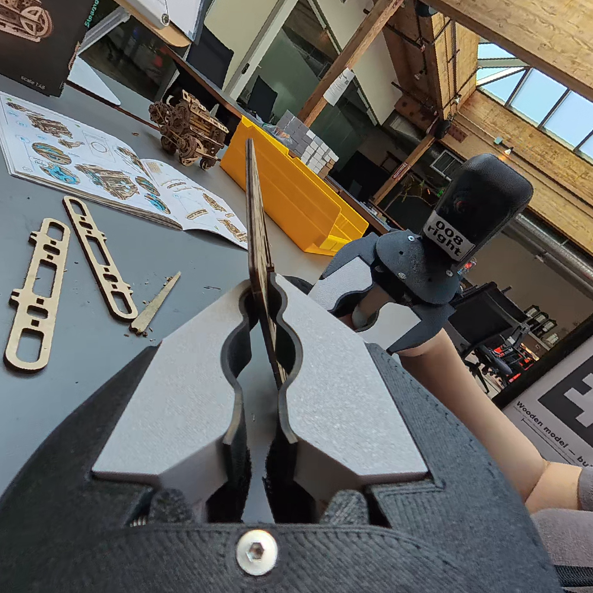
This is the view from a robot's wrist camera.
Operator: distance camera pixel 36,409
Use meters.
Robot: 0.134
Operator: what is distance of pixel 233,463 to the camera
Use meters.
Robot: 0.074
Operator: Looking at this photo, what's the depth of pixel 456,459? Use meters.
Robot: 0.068
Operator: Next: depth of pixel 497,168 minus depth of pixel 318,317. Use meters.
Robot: 0.117
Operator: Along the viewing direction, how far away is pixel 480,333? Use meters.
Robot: 2.430
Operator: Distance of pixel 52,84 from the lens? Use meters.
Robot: 0.375
